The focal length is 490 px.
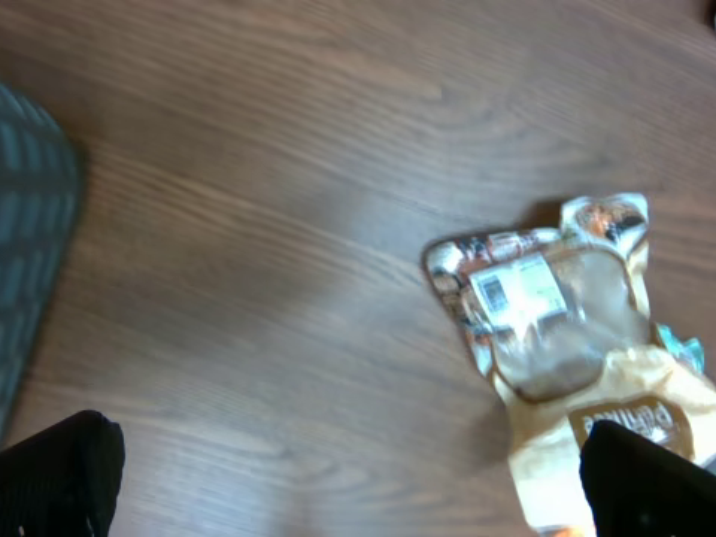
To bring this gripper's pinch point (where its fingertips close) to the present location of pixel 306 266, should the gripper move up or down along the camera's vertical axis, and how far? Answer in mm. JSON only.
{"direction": "up", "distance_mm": 36}

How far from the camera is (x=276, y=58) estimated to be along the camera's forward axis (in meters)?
0.325

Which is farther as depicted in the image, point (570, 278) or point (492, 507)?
point (492, 507)

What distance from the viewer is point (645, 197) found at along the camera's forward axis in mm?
365

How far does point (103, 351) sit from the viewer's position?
339 mm

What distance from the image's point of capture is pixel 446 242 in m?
0.352

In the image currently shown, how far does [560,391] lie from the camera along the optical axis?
13.19 inches

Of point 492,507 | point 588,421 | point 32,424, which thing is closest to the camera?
point 588,421

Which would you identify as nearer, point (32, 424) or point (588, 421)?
point (588, 421)

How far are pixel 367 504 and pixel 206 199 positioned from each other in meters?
0.261

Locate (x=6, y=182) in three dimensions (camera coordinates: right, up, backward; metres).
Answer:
(-0.157, 0.038, -0.211)

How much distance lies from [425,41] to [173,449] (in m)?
0.344

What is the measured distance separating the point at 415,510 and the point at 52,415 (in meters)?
0.280

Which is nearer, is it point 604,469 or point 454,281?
point 604,469

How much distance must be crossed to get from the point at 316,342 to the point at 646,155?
280 mm

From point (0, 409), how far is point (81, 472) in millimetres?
285

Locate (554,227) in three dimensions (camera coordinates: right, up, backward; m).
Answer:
(0.131, 0.027, -0.325)

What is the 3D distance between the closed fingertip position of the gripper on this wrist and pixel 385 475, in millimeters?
305

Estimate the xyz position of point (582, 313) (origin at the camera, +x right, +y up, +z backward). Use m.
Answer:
(0.150, -0.030, -0.325)

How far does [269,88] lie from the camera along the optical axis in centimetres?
32.7

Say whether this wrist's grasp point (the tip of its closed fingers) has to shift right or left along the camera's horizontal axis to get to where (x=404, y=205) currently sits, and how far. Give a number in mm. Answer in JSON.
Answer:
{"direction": "right", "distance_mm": 36}

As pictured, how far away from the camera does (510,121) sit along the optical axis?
34.7cm

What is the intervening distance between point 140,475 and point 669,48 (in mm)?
497

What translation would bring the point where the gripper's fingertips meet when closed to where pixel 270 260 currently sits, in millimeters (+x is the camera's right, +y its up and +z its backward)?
(-59, 40, -247)

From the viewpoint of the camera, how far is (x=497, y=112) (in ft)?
1.131

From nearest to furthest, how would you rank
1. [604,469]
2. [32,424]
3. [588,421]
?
1. [604,469]
2. [588,421]
3. [32,424]

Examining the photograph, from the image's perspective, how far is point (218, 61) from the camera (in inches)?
12.64
